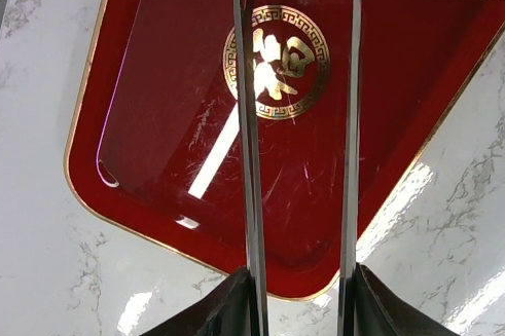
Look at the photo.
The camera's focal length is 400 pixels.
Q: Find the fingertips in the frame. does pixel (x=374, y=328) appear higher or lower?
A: lower
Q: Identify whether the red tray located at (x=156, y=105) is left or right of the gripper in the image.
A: left
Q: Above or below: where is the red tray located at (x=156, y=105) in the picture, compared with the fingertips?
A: above
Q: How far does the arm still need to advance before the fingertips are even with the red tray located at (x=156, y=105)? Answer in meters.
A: 0.111 m
